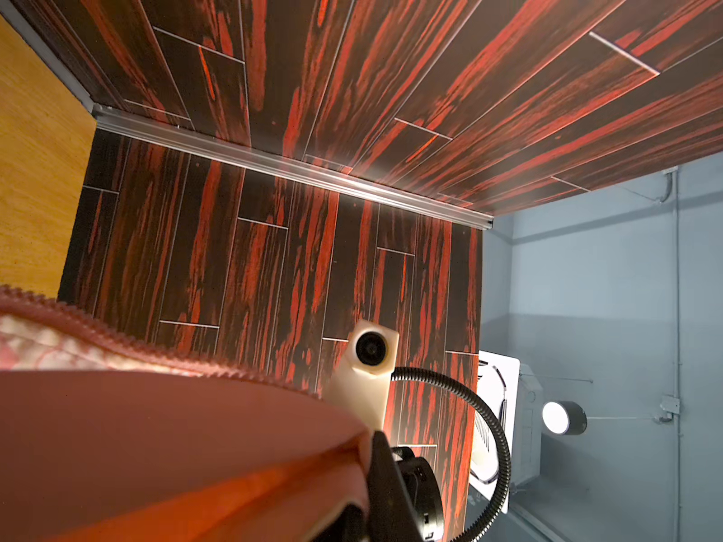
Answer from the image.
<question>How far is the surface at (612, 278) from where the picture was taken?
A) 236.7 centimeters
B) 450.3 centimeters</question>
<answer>A</answer>
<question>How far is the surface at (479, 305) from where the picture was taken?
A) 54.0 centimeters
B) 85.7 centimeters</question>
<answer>B</answer>
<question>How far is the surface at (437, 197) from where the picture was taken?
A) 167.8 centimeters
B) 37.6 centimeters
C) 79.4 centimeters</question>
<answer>C</answer>
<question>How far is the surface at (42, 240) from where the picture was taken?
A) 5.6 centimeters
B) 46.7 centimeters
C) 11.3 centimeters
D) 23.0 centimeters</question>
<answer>B</answer>
